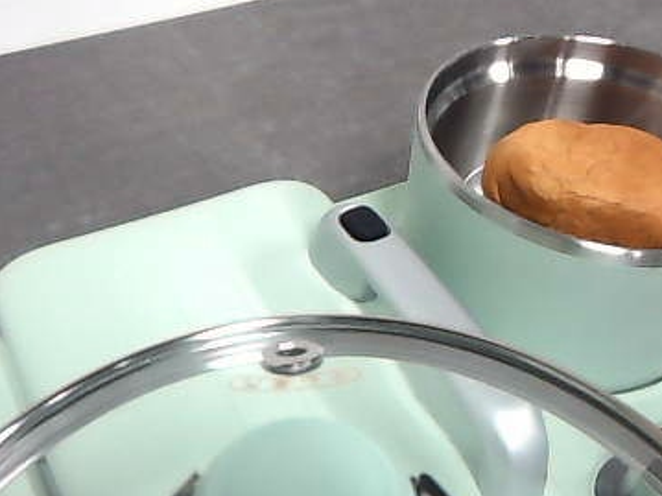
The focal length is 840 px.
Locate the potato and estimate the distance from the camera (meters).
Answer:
(591, 179), 0.358 meters

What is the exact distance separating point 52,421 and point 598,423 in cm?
11.1

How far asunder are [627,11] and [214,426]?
0.60 m

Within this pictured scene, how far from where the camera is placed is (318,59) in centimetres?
66.6

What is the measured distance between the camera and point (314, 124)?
0.60 m

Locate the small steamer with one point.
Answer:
[596,235]

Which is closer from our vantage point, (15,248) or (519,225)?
(519,225)

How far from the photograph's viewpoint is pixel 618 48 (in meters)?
0.42

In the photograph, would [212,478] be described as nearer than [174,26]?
Yes

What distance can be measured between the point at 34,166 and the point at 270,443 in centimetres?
48.4

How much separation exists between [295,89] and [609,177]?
323mm

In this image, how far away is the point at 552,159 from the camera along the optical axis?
0.37 m

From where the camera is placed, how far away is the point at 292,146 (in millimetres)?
582

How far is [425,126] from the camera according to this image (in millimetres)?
366

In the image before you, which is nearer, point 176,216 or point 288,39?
point 176,216

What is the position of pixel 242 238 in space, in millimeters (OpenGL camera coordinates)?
(-41, 4, -388)

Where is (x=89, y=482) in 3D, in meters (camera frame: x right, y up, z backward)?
(-0.086, -0.083, -0.291)

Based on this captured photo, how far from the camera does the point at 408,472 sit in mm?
295

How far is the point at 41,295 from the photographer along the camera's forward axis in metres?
0.35
